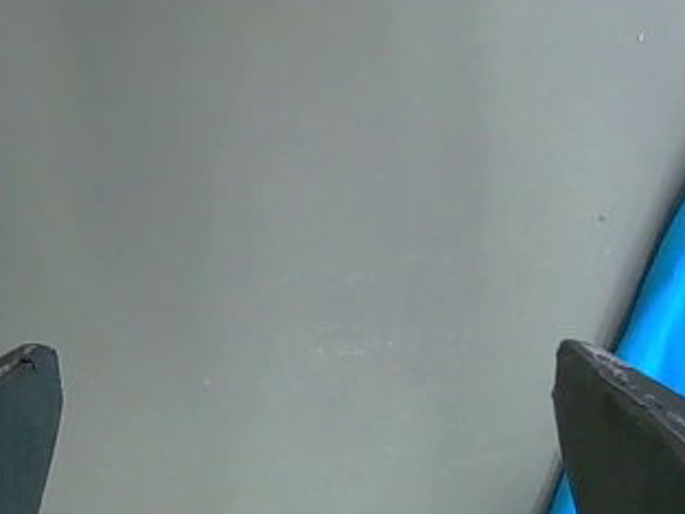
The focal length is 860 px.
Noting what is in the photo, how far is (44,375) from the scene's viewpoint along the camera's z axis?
14.1cm

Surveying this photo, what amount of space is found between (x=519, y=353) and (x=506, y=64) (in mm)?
126

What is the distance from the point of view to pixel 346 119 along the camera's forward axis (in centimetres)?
34.1

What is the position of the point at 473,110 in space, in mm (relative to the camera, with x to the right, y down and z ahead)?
(55, -62, 365)

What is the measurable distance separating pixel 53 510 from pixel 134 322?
0.242ft

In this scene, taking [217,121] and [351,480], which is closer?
[217,121]

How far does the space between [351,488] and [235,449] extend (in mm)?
54

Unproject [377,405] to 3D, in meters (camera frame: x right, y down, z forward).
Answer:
(0.014, 0.061, 0.355)

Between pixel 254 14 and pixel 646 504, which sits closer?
pixel 646 504

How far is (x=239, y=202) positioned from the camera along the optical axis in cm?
32.5

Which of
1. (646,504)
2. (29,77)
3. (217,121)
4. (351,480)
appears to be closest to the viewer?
(646,504)

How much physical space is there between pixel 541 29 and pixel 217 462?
22.9 cm

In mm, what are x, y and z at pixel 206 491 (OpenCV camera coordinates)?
(-53, 90, 327)

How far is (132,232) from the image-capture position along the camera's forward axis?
1.015 feet

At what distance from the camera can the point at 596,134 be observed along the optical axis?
39.2 centimetres

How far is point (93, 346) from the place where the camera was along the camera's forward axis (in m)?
0.31

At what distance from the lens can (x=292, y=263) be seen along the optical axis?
33.6 centimetres

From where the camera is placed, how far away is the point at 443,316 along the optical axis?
365 mm

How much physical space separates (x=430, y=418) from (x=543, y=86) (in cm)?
15.3

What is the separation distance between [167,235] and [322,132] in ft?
0.24

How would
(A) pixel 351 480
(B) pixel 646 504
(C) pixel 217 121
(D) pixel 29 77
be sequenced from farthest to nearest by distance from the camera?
1. (A) pixel 351 480
2. (C) pixel 217 121
3. (D) pixel 29 77
4. (B) pixel 646 504

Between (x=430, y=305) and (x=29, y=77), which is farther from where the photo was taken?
(x=430, y=305)

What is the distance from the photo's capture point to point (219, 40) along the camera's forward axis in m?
0.32
